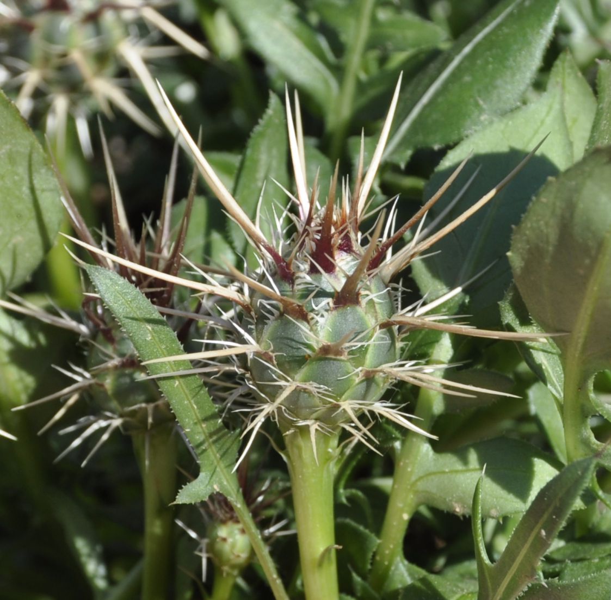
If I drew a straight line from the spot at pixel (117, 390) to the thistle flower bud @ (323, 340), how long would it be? 3.6 cm.
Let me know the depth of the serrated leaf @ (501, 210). 17.6 cm.
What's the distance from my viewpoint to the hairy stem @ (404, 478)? 17.1 cm.
